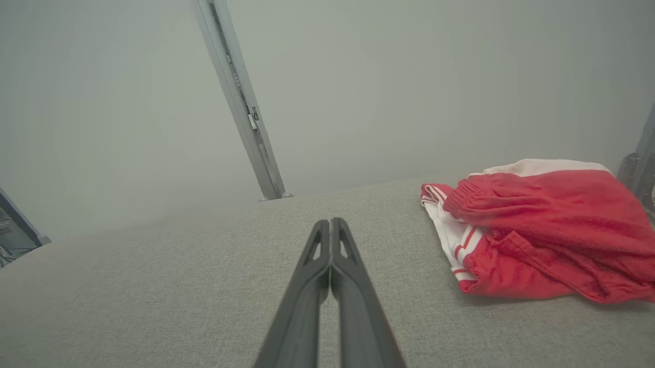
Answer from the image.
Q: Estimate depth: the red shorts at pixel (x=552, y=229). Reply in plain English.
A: Measured from the camera, the red shorts at pixel (x=552, y=229) is 8.7 in away.
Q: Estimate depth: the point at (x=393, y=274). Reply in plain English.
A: Measured from the camera, the point at (x=393, y=274) is 9.9 in away.
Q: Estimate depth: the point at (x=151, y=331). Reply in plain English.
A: Measured from the camera, the point at (x=151, y=331) is 9.7 in away.
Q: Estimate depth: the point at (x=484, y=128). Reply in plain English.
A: Measured from the camera, the point at (x=484, y=128) is 25.0 in away.
